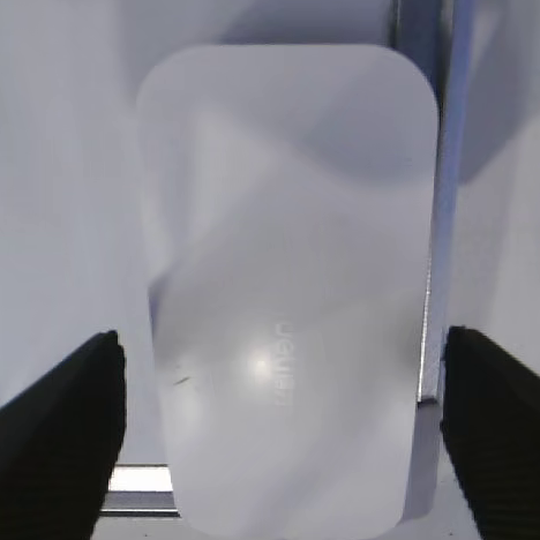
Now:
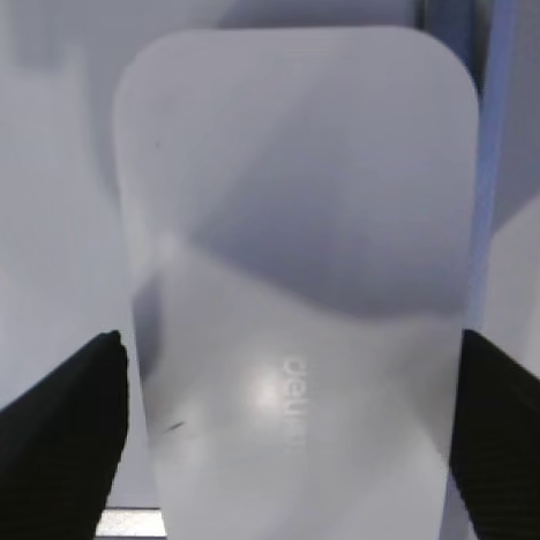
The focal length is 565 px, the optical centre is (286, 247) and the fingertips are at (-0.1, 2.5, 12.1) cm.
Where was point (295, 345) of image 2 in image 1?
[284, 314]
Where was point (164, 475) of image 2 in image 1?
[171, 427]
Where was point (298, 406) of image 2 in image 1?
[287, 363]
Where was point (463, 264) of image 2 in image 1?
[424, 253]
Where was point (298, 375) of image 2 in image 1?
[287, 336]
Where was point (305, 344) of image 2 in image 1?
[292, 312]
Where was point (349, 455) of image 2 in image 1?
[329, 412]
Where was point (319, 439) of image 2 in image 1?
[304, 396]
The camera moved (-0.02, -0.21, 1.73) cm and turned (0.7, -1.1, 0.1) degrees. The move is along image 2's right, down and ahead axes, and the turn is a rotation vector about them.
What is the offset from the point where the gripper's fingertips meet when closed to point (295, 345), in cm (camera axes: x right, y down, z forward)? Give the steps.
Match in image 1: (284, 314)
Lens distortion: small
Without the rotation = (284, 314) rotated by (-0.7, 1.1, -0.1) degrees = (295, 321)
Shift in y = 321 − 345 = -24 px
Pixels from centre = 321 − 247 = 74 px
Depth = (focal length × move down − pixels from centre × move ahead) / shift = (565 × (-0.21) − 74 × 1.73) / (-24) = (-118.65 − 128.02) / (-24) = -246.67 / (-24) = 10.3 cm
Right of the camera = (x − centre x) × depth / focal length = (295 − 286) × 10.3 / 565 = 0.2 cm
Down from the camera = (y − centre y) × depth / focal length = (345 − 247) × 10.3 / 565 = 1.8 cm
Offset = (right, down, depth) − fingertips = (0.2, 1.8, 10.3) − (-0.1, 2.5, 12.1) = (0.3, -0.7, -1.8) cm
Between the fingers? maybe
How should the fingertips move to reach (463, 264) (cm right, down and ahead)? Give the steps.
Match in image 1: (424, 253)
Lens distortion: small
Without the rotation = (424, 253) rotated by (-0.7, 1.1, -0.1) degrees = (436, 260)
Shift in x = 436 − 463 = -27 px
Pixels from centre = 436 − 286 = 150 px
Depth = (focal length × move right − pixels from centre × move ahead) / shift = (565 × (-0.02) − 150 × 1.73) / (-27) = (-11.3 − 259.5) / (-27) = -270.8 / (-27) = 10.0 cm
Right of the camera = (x − centre x) × depth / focal length = (463 − 286) × 10.0 / 565 = 3.1 cm
Down from the camera = (y − centre y) × depth / focal length = (264 − 247) × 10.0 / 565 = 0.3 cm
Offset = (right, down, depth) − fingertips = (3.1, 0.3, 10.0) − (-0.1, 2.5, 12.1) = (3.2, -2.2, -2.1) cm
Between the fingers? no
